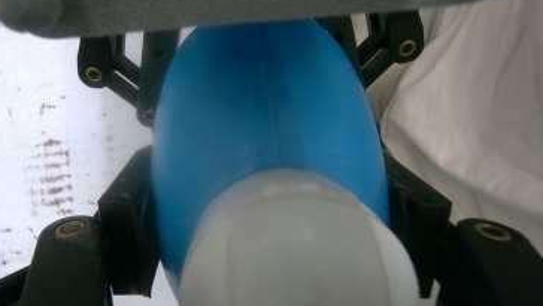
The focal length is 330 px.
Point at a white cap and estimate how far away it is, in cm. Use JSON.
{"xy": [297, 257], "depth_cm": 5.3}
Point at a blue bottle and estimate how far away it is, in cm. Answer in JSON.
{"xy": [269, 138], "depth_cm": 6.8}
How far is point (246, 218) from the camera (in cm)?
5.6
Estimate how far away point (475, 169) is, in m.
0.303
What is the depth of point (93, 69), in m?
0.103
